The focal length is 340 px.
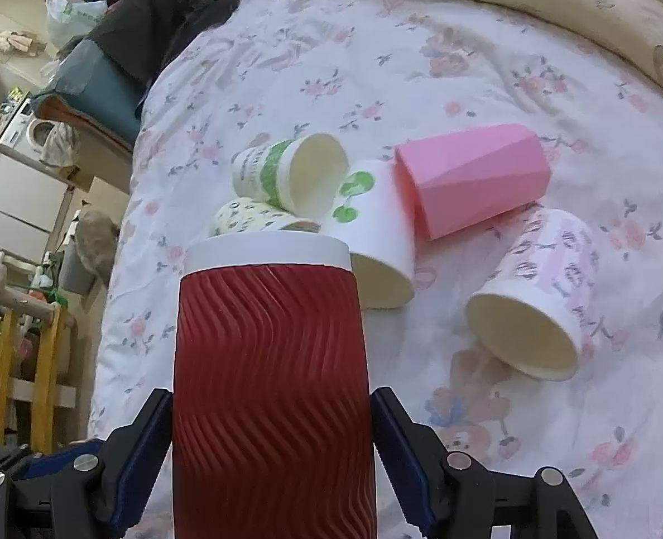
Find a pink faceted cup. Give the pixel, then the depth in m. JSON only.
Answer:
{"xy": [476, 180], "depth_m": 0.185}

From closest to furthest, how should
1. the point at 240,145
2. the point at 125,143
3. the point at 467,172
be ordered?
the point at 467,172, the point at 240,145, the point at 125,143

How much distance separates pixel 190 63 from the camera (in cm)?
52.4

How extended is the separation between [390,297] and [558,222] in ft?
0.37

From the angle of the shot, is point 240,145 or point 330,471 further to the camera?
point 240,145

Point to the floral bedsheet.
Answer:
(537, 74)

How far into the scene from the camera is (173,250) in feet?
1.13

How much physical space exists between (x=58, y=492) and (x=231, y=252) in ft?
0.26

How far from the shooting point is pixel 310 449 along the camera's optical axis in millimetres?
81

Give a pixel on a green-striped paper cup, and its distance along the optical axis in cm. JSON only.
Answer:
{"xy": [286, 174], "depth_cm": 23.5}

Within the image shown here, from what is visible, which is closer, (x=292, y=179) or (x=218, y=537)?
(x=218, y=537)

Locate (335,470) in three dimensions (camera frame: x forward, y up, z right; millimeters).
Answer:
(83, -55, 3)

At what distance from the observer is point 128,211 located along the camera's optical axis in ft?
1.34

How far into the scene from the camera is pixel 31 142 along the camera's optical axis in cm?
176.3

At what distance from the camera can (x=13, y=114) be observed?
1.64 meters

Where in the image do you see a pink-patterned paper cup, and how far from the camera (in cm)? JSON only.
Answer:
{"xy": [537, 297], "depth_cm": 13.0}

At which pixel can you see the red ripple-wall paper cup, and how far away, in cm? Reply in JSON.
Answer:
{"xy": [272, 425], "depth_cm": 8.0}

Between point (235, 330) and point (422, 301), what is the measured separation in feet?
0.53

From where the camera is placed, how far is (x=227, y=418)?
0.08m

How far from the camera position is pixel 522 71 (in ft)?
0.80

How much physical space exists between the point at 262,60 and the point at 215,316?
47.5 centimetres

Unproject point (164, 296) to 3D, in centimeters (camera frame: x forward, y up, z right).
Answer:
(32.4, -2.6, -17.1)
